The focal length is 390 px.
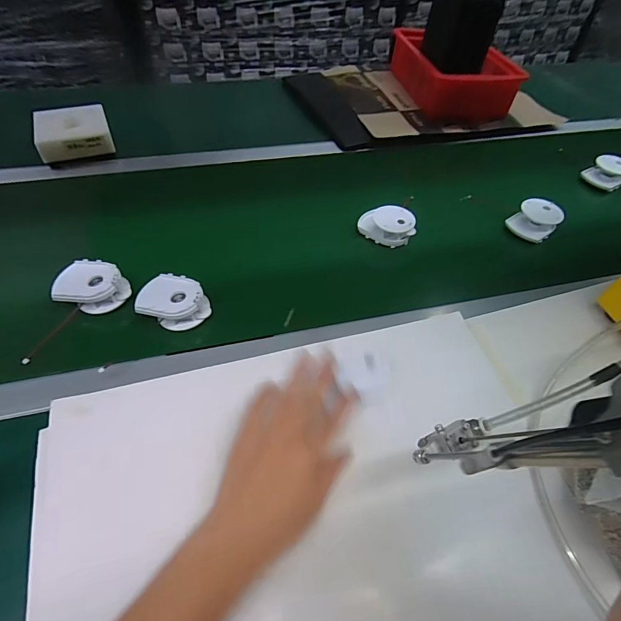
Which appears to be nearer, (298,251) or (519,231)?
(519,231)

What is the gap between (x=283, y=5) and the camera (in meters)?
1.773

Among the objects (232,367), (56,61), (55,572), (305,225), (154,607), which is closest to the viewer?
(154,607)

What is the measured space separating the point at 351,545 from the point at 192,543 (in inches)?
7.22

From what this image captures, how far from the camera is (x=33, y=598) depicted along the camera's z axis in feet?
1.018

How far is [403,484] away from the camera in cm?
40.2

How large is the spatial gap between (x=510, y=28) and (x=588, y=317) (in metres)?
2.335

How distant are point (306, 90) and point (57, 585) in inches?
37.86

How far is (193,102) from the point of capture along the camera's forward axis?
144.1 centimetres

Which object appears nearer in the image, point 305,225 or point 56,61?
point 305,225

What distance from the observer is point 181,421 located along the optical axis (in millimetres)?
405

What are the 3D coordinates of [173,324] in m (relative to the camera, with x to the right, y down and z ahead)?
(-0.168, 0.018, 0.482)

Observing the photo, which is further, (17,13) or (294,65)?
(294,65)

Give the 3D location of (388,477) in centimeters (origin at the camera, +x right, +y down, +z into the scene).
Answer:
(8.1, 17.5, 40.9)

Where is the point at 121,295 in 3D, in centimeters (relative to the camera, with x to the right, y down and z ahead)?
(-24.0, -1.9, 49.8)

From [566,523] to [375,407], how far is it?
0.201 metres

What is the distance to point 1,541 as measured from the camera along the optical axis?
1.090 feet

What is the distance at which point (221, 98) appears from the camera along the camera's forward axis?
133.4 centimetres

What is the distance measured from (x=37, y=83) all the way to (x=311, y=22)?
1249 mm

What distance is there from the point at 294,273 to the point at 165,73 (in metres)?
1.614

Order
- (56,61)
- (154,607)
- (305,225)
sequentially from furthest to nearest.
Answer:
(56,61) > (305,225) > (154,607)

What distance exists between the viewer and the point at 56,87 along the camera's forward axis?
1.698 meters

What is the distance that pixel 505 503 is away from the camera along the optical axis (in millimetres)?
378
